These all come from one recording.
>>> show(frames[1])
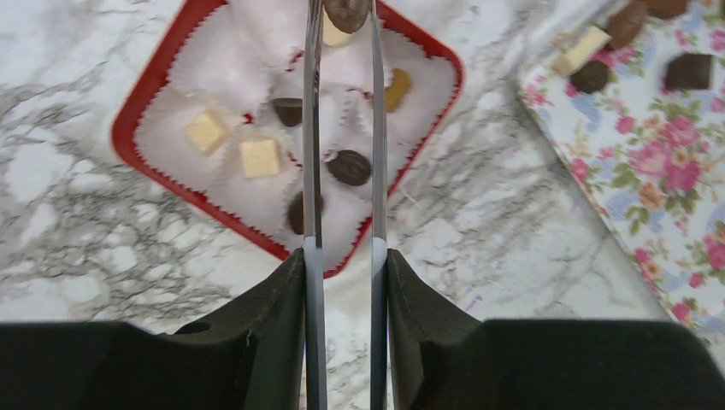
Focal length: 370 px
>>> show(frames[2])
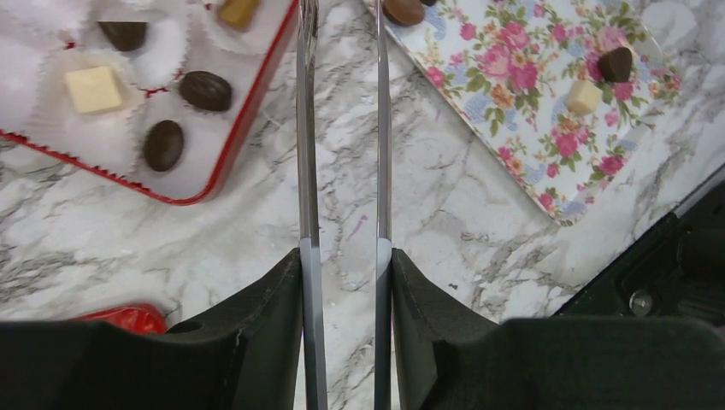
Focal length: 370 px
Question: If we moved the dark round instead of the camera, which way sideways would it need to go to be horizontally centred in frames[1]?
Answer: left

